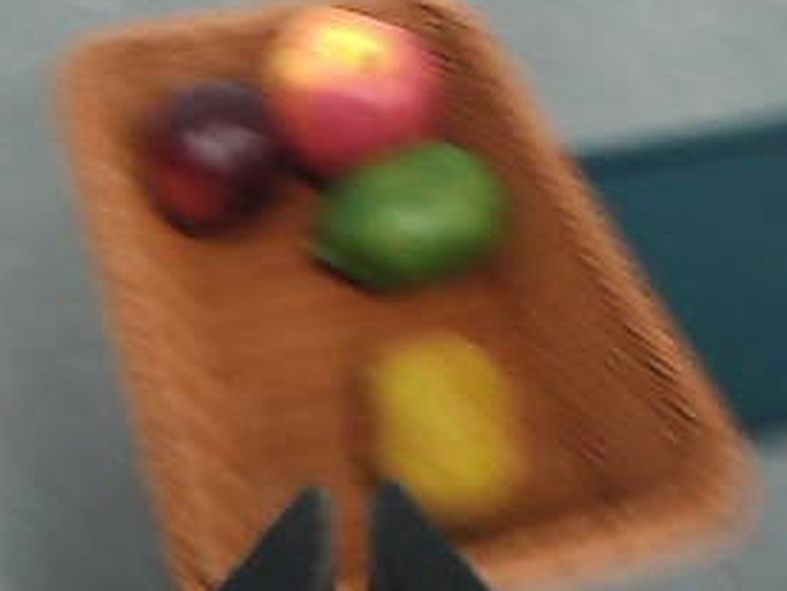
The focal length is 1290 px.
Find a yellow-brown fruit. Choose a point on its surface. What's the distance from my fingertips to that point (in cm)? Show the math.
Where the fingertips would meet: at (363, 524), depth ≈ 12.3 cm
Yellow-brown fruit: at (446, 421), depth ≈ 44.9 cm
Ahead = object depth - fingertip depth = 44.9 - 12.3 = 32.6 cm
Right of the fingertips ≈ 3.1 cm
Down from the fingertips ≈ 4.3 cm
Distance = √(ahead² + right² + down²) = √(32.6² + 3.1² + 4.3²) = 33.0 cm
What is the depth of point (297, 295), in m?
0.544
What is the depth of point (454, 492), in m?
0.442
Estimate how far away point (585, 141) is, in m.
0.635
